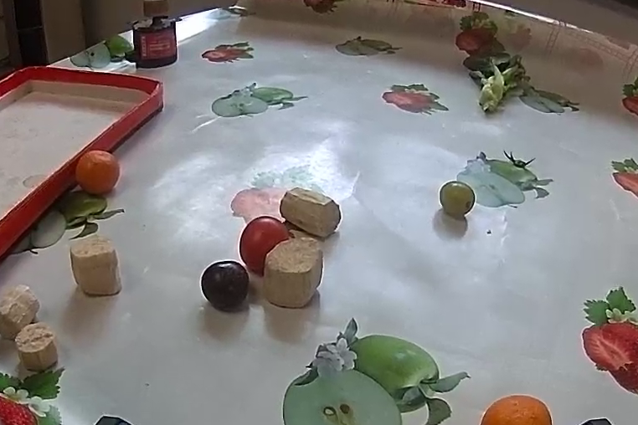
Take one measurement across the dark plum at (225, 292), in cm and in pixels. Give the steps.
Physical size: about 3.0 cm
Endpoints: (225, 260), (225, 312)
Apparent size = 312 - 260 = 52 px
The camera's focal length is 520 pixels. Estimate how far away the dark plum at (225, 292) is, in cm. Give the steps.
Depth = focal length * physical size / apparent size = 520 * 3.0 / 52 = 30.0 cm
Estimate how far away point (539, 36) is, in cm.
67.4
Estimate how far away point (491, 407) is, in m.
0.237
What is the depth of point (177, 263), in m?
0.321
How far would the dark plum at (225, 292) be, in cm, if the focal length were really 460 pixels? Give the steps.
Depth = focal length * physical size / apparent size = 460 * 3.0 / 52 = 26.5 cm
